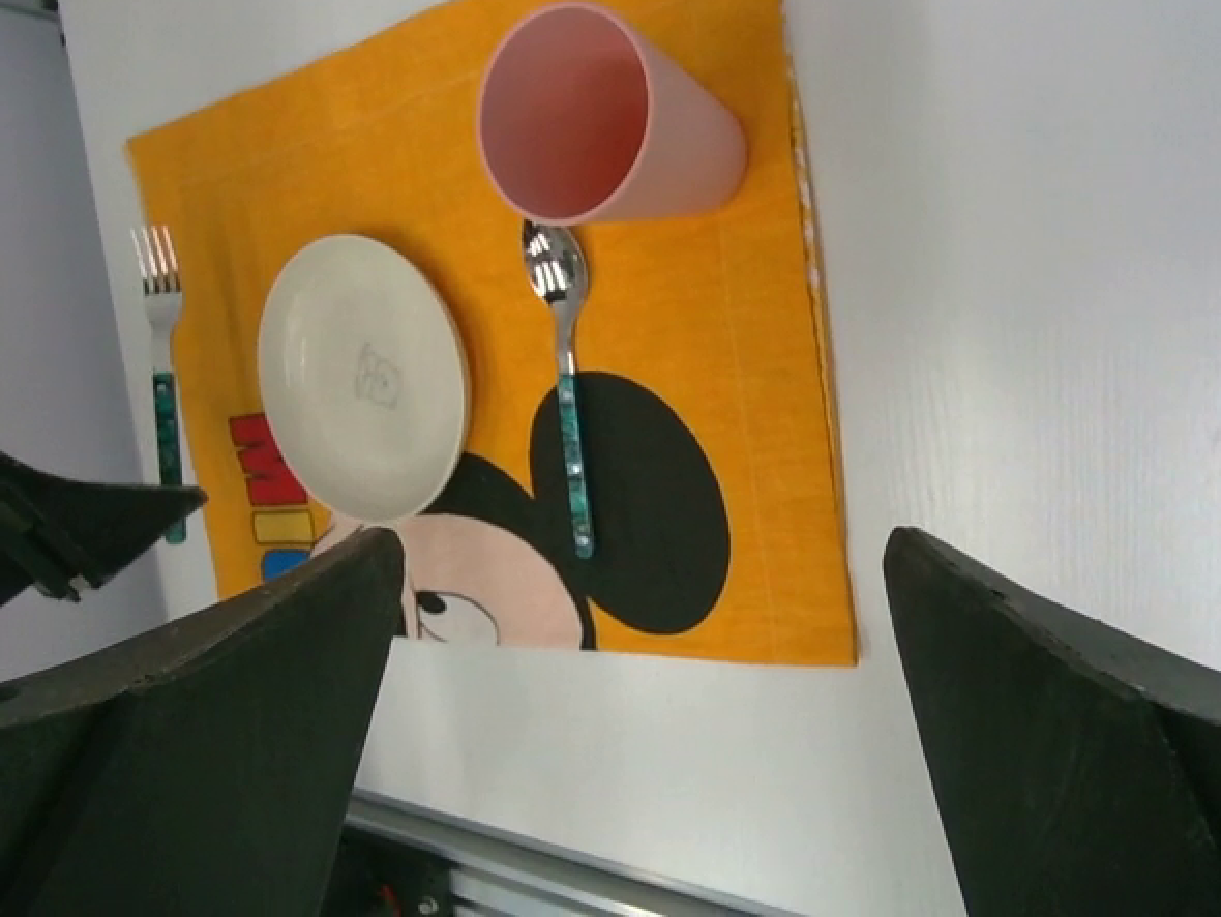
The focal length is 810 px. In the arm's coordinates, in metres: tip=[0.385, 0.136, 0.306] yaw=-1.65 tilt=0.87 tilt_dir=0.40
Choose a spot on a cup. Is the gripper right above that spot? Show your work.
Cup: at (594, 129)
Spot straight below the gripper: (925, 405)
Gap right in the image ≈ -0.152 m
Gap up in the image ≈ 0.133 m
Image right, in the arm's axes = (cos(yaw), sin(yaw)) = (cos(-1.65), sin(-1.65)) = (-0.079, -0.997)
Image up, in the arm's axes = (-sin(yaw), cos(yaw)) = (0.997, -0.079)
Move = gap right × image right + gap up × image up = -0.152 × (-0.079, -0.997) + 0.133 × (0.997, -0.079) = (0.145, 0.141) m
New position = tip + move = (0.385, 0.136) + (0.145, 0.141) = (0.530, 0.277) m
Distance to move = √(0.145² + 0.141²) = 0.202 m
Lined up (within 0.02 m)? 0.202 ≥ 0.02, so no
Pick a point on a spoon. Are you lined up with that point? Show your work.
Spoon: at (553, 259)
Spot straight below the gripper: (925, 405)
Gap right in the image ≈ -0.208 m
Gap up in the image ≈ 0.075 m
Image right, in the arm's axes = (cos(yaw), sin(yaw)) = (cos(-1.65), sin(-1.65)) = (-0.079, -0.997)
Image up, in the arm's axes = (-sin(yaw), cos(yaw)) = (0.997, -0.079)
Move = gap right × image right + gap up × image up = -0.208 × (-0.079, -0.997) + 0.075 × (0.997, -0.079) = (0.091, 0.201) m
New position = tip + move = (0.385, 0.136) + (0.091, 0.201) = (0.476, 0.337) m
Distance to move = √(0.091² + 0.201²) = 0.221 m
Lined up (within 0.02 m)? 0.221 ≥ 0.02, so no
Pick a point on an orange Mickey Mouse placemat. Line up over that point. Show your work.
Orange Mickey Mouse placemat: at (706, 390)
Spot straight below the gripper: (925, 405)
Gap right in the image ≈ -0.119 m
Gap up in the image ≈ 0.003 m
Image right, in the arm's axes = (cos(yaw), sin(yaw)) = (cos(-1.65), sin(-1.65)) = (-0.079, -0.997)
Image up, in the arm's axes = (-sin(yaw), cos(yaw)) = (0.997, -0.079)
Move = gap right × image right + gap up × image up = -0.119 × (-0.079, -0.997) + 0.003 × (0.997, -0.079) = (0.012, 0.118) m
New position = tip + move = (0.385, 0.136) + (0.012, 0.118) = (0.397, 0.254) m
Distance to move = √(0.012² + 0.118²) = 0.119 m
Lined up before the move (within 0.02 m)? 0.119 ≥ 0.02, so no
